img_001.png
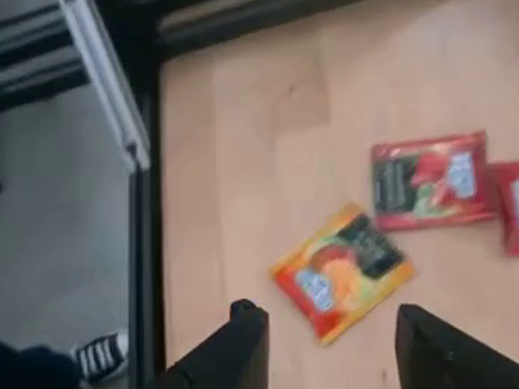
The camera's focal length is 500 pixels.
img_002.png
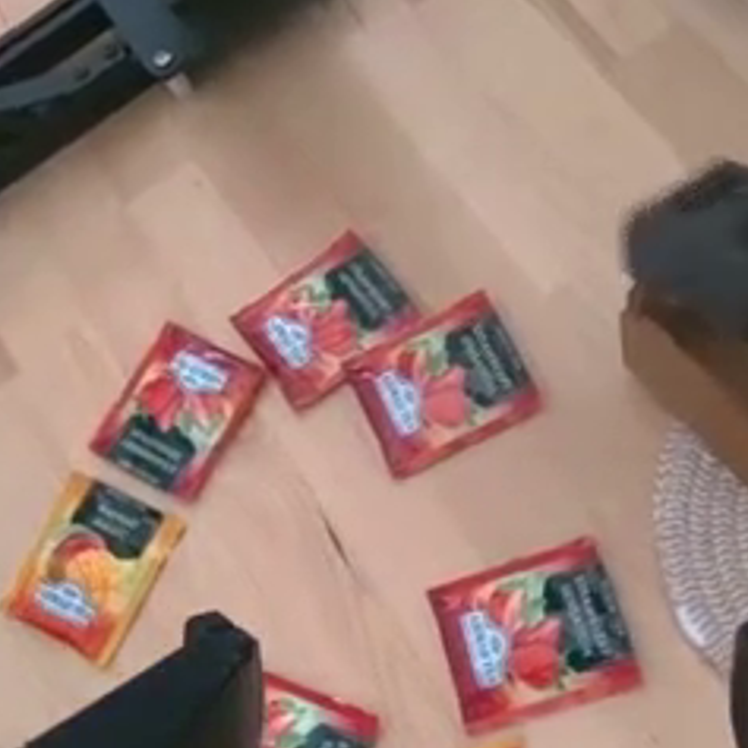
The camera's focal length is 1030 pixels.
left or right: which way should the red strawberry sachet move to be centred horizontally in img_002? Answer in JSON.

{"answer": "left"}

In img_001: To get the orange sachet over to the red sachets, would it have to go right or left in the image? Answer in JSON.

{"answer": "right"}

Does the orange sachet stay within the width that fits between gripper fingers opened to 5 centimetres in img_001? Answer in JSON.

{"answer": false}

